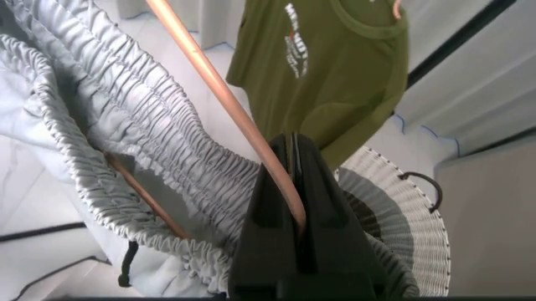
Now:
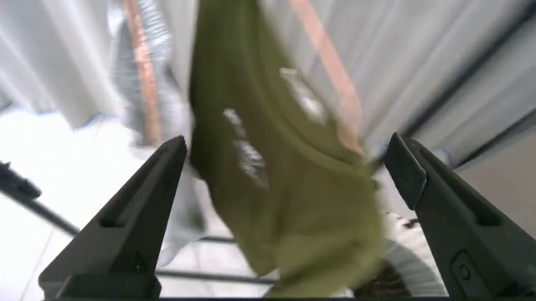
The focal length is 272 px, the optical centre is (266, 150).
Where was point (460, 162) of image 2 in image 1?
[467, 153]
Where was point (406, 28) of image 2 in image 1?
out of view
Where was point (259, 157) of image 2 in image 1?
[303, 49]
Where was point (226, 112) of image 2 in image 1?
[288, 5]
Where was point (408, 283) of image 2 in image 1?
[383, 233]
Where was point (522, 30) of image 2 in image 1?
out of view
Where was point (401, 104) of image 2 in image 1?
[433, 79]
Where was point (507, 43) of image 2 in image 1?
out of view
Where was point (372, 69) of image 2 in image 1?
[417, 35]
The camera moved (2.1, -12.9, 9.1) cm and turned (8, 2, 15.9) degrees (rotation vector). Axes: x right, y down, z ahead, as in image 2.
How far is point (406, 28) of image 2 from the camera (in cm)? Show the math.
Same point in image 1: out of view, so can't triangulate
Depth ≈ 88.6 cm
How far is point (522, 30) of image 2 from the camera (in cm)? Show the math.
Same point in image 1: out of view, so can't triangulate
Depth ≈ 85.2 cm
